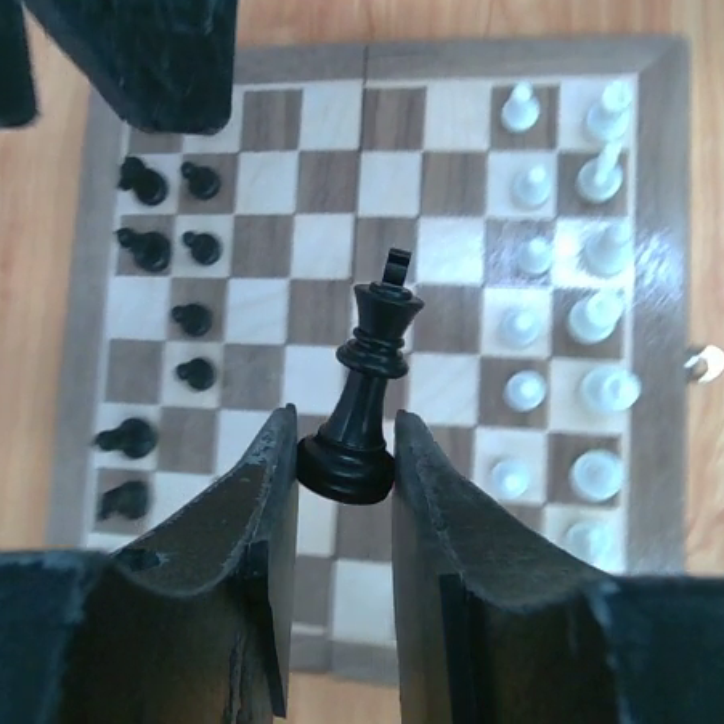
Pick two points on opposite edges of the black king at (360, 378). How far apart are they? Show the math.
True size ≈ 4.0 cm
Edge pixels: (340, 501), (376, 281)
Size in pixels = sqrt((376 - 340)^2 + (501 - 281)^2) = 223 px
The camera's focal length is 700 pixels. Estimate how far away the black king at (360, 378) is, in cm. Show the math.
Distance from the camera = focal length * true size / size in pixels = 700 * 4.0 / 223 = 12.6 cm
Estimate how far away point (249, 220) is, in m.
0.328
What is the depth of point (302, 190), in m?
0.325
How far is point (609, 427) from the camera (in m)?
0.289
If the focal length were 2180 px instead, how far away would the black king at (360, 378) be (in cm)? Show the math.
Distance from the camera = focal length * true size / size in pixels = 2180 * 4.0 / 223 = 39.1 cm
